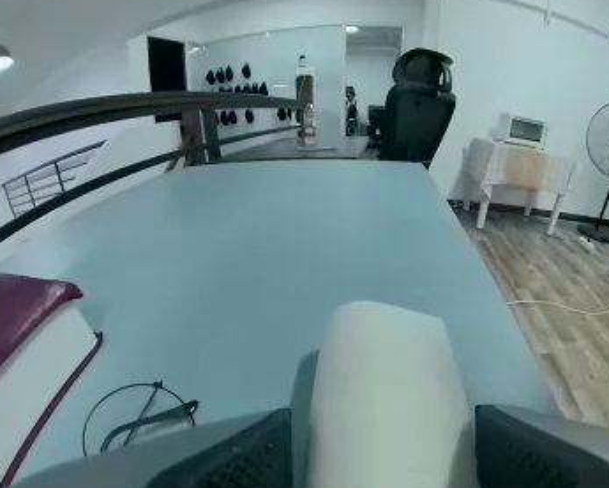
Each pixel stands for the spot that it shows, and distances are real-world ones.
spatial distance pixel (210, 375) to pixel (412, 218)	11.1 in
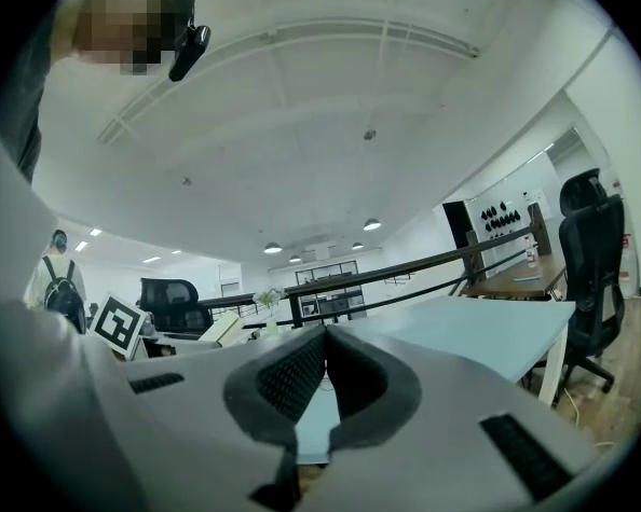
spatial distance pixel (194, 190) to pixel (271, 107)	82.1 in
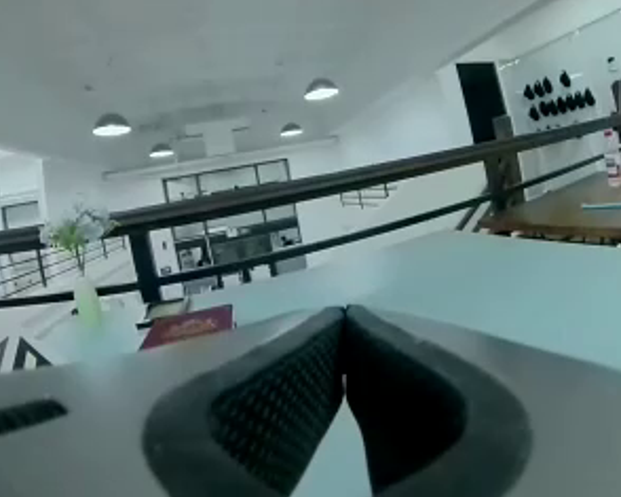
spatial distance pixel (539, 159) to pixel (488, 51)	67.6 in
